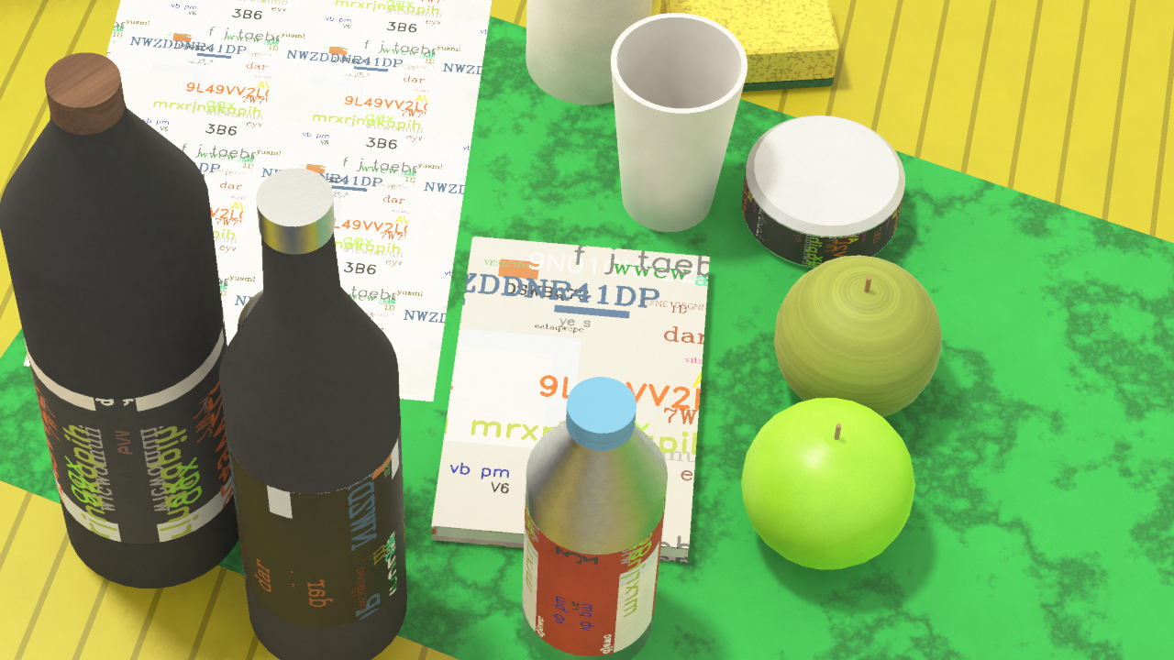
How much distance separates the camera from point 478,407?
1332mm

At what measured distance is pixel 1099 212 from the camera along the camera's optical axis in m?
1.44

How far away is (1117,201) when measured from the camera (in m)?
1.45

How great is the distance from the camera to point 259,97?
1471 millimetres

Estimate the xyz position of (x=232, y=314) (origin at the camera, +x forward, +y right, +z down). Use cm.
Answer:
(137.8, -18.4, -0.8)

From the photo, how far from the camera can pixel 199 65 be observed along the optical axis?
1484 mm

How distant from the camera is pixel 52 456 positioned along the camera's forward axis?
1.23 m

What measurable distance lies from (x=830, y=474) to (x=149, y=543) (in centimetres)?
32.1

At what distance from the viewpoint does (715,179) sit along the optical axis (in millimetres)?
1404

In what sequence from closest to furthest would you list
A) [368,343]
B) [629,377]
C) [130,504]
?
1. [368,343]
2. [130,504]
3. [629,377]

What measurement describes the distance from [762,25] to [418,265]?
0.24 m

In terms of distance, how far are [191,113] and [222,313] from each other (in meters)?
0.31

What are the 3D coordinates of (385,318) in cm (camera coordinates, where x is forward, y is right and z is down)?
(138.0, -10.5, -0.6)

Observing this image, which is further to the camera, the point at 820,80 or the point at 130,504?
the point at 820,80

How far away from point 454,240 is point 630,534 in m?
0.29

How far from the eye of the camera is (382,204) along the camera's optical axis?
142.7 centimetres

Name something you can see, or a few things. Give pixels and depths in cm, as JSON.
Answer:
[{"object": "bottle", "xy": [592, 529], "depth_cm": 116.0}, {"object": "book", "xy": [548, 347], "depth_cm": 135.6}]
